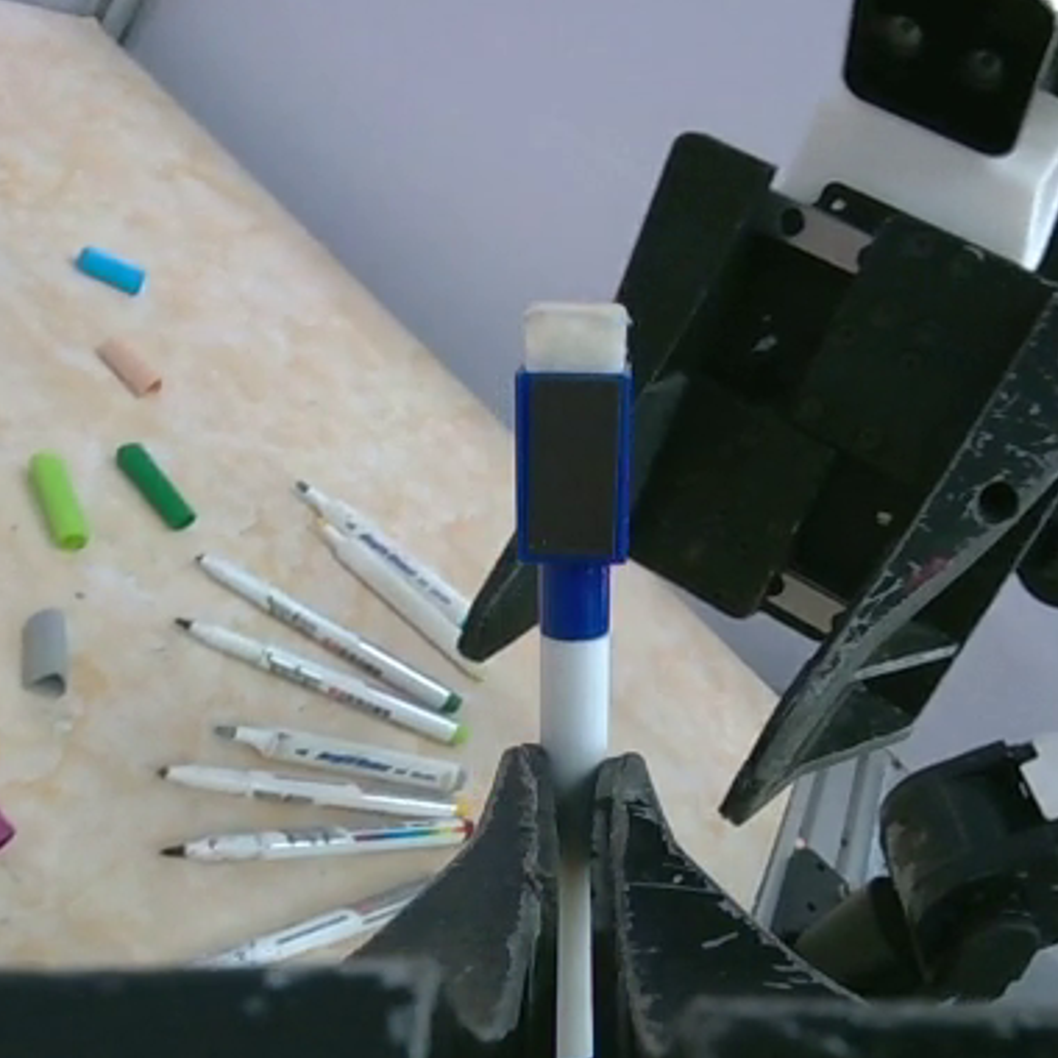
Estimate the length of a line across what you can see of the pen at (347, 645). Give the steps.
True span ≈ 12.5 cm
Edge pixels: (202, 558), (452, 708)
Apparent span = √((452 − 202)² + (708 − 558)²) = 292 px
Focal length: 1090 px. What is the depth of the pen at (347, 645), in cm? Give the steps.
Depth = focal length × true span / apparent span = 1090 × 12.5 / 292 = 46.7 cm
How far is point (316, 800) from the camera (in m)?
0.402
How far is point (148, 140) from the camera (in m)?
0.681
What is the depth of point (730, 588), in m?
0.268
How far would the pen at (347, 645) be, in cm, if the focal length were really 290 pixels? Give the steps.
Depth = focal length × true span / apparent span = 290 × 12.5 / 292 = 12.4 cm
